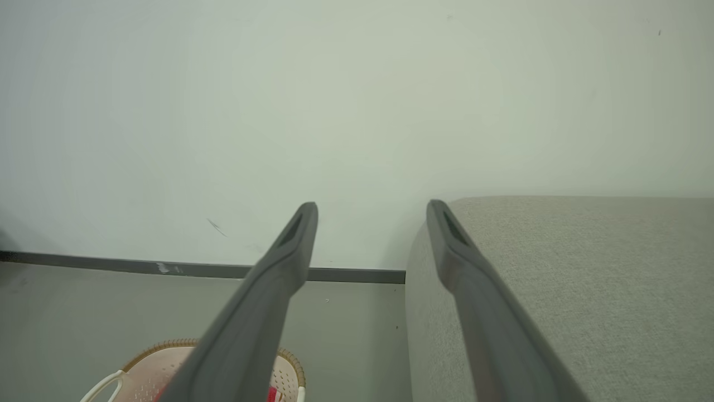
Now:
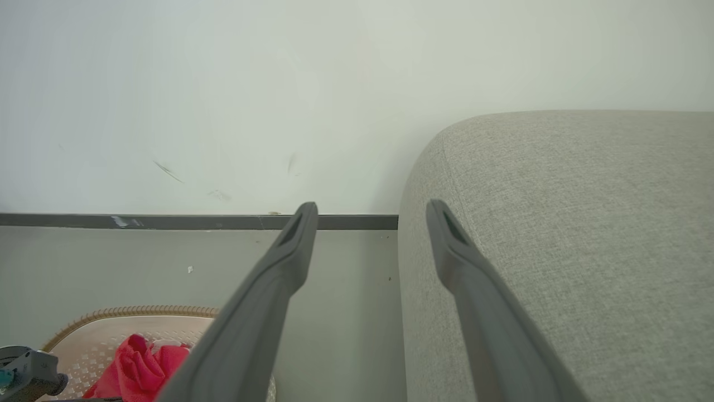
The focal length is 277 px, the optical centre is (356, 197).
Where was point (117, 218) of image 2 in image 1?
[161, 264]
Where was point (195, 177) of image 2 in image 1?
[238, 233]
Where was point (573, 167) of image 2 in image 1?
[520, 242]
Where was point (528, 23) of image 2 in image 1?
[497, 135]
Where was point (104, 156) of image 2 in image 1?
[167, 213]
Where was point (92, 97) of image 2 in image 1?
[171, 169]
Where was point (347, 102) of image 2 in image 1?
[367, 182]
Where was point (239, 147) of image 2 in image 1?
[279, 211]
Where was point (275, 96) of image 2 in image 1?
[314, 176]
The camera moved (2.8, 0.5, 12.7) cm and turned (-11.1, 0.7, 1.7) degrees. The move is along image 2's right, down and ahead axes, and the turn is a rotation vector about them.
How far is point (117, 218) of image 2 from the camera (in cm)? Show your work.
In image 1: (161, 264)
Lens distortion: too large to triangulate
Depth by eye ≈ 65.2 cm
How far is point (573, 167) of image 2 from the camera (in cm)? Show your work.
In image 1: (520, 242)
Lens distortion: small
Corrected for the turn = (520, 242) rotated by (11.1, -0.7, -1.7) degrees = (514, 183)
Parallax in x = 514 - 573 = -59 px
Pixels from centre = 514 - 356 = 158 px
Depth = (focal length · move right - pixels from centre · move ahead) / parallax = (277 · 2.8 - 158 · 12.7) / (-59) = (775.6 - 2006.6) / (-59) = -1231 / (-59) = 20.9 cm
